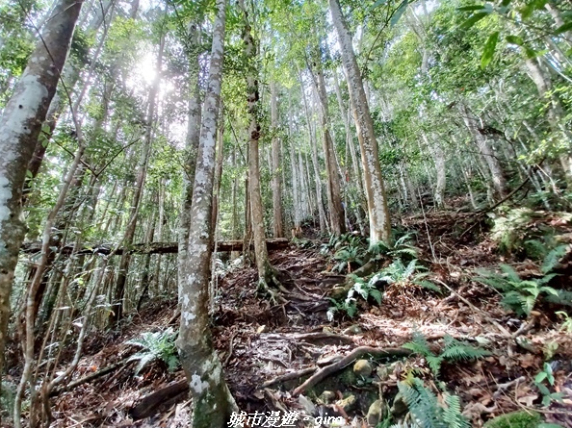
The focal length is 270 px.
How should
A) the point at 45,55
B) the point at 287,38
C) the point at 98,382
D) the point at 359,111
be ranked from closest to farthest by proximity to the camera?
the point at 45,55
the point at 98,382
the point at 359,111
the point at 287,38

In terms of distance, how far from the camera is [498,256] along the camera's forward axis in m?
4.99

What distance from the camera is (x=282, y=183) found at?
17.6 meters

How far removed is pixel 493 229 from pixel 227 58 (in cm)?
629

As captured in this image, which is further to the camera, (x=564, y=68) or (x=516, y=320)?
(x=564, y=68)

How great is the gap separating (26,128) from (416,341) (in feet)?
14.6

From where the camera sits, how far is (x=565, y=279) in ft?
12.0

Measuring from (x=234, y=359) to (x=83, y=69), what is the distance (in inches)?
208

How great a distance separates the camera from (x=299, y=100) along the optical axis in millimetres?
18863

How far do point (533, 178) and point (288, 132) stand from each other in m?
13.6

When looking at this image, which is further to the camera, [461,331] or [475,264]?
[475,264]

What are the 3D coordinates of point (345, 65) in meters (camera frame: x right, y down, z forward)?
(1.47, -3.68, 6.67)

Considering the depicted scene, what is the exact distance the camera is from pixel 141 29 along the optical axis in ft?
18.2

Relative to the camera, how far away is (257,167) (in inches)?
249

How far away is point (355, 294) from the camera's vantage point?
16.2ft

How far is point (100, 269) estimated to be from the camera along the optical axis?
2634 mm

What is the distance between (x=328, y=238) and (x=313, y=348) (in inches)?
231

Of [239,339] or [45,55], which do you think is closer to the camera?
[45,55]

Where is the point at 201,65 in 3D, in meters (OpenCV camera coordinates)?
(-1.72, -3.02, 5.45)

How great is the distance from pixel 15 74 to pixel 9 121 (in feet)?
14.2

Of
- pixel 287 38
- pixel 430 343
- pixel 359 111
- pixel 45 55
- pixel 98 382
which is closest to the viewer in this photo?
pixel 45 55

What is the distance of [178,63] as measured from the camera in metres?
5.54

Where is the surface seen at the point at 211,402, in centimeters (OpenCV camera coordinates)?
(-72, 182, 258)
